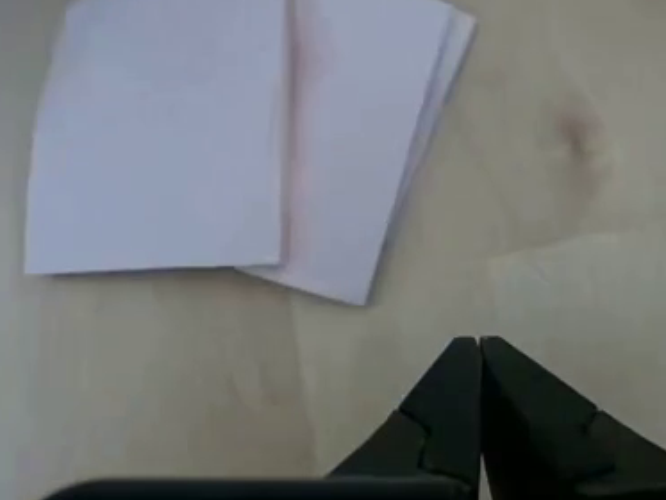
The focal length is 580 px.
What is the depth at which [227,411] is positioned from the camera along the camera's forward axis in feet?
0.46

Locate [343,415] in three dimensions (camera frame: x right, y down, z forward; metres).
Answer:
(0.003, 0.037, 0.130)

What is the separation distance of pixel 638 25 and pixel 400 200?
0.218 feet

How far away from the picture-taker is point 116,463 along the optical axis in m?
0.15

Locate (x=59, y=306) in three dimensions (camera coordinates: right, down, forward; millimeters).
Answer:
(-69, 15, 159)

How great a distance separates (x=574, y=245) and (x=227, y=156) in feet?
0.27

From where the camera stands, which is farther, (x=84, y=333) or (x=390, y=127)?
(x=84, y=333)

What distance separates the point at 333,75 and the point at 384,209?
3.6 centimetres

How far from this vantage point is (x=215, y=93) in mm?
145

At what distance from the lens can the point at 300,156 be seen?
0.14m

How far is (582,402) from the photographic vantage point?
0.07 metres

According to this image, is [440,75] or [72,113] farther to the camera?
[72,113]

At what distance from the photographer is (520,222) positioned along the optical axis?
4.85 inches

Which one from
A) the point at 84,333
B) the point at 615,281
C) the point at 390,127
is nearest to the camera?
the point at 615,281

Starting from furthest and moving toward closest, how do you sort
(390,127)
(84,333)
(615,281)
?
(84,333) > (390,127) > (615,281)

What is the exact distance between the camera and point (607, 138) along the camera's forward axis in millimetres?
120

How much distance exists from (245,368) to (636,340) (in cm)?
8.8

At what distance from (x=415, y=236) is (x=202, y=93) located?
6.2 cm

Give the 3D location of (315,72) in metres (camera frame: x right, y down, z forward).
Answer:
(-0.004, -0.043, 0.144)

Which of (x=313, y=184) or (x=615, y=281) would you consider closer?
(x=615, y=281)

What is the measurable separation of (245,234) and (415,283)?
0.04m

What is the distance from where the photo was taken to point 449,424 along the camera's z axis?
0.07 metres

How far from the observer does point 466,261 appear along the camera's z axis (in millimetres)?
126
